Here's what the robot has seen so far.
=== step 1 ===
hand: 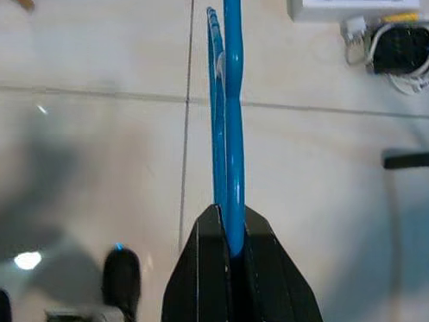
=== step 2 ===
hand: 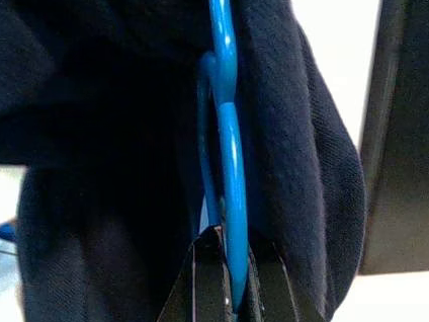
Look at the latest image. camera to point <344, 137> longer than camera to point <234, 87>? yes
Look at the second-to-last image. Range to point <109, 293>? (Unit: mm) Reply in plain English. The distance between the lens and point <109, 293> is 614mm.
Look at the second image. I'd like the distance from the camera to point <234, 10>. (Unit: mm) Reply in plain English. The image puts point <234, 10> at a depth of 80mm.
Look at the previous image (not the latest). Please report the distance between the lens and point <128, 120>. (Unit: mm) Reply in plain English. The camera is separated from point <128, 120> by 660mm.
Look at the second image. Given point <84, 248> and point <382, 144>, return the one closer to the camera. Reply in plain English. Between point <84, 248> and point <382, 144>, the lens is nearest to point <84, 248>.
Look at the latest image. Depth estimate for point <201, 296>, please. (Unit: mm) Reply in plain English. The camera is separated from point <201, 296> by 73mm.
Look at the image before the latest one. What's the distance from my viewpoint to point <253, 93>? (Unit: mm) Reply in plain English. From where the picture was taken, point <253, 93> is about 693mm away.
